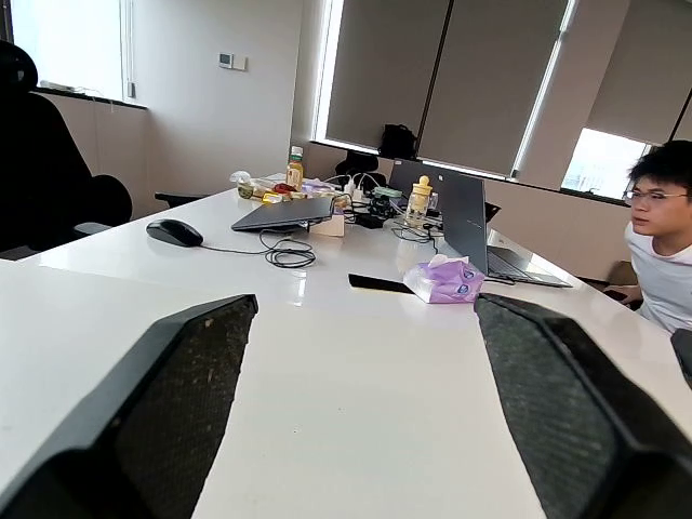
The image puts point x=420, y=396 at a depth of 36 cm.
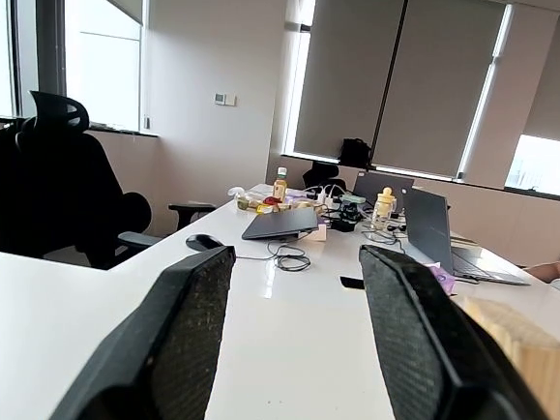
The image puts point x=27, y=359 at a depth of 33 cm.
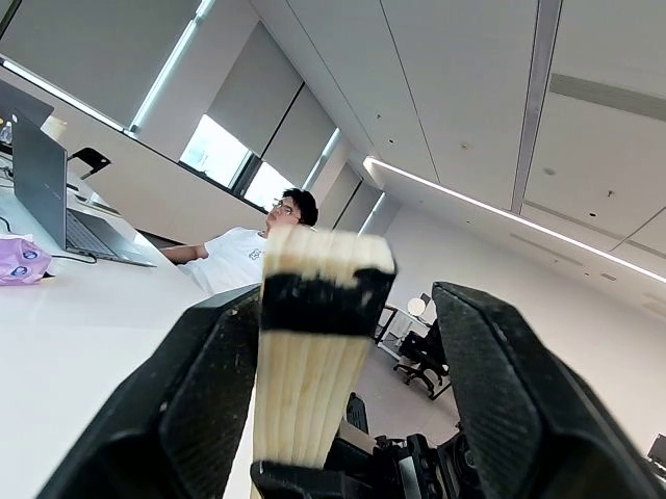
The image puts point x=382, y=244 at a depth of 9 cm.
